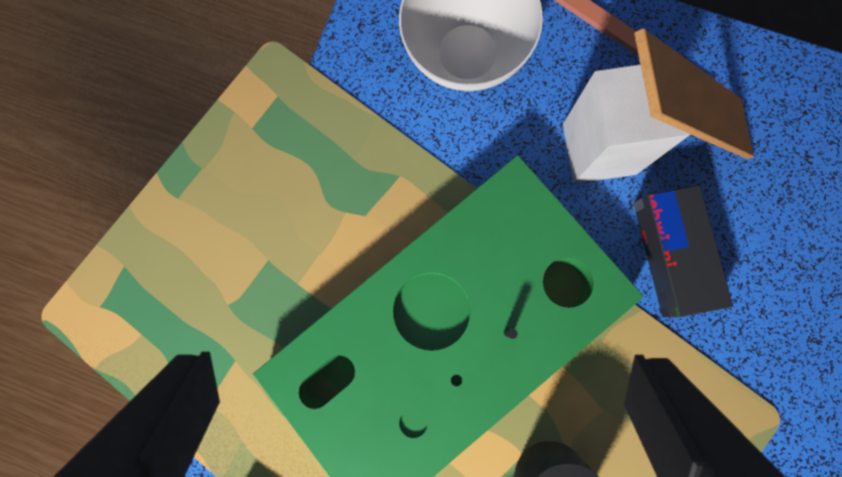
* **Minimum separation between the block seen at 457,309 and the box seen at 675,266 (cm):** 1.8 centimeters
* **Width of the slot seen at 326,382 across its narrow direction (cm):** 1.9 centimeters
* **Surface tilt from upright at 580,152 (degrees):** 0 degrees
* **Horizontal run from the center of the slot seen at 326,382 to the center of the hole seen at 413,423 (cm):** 5.5 centimeters
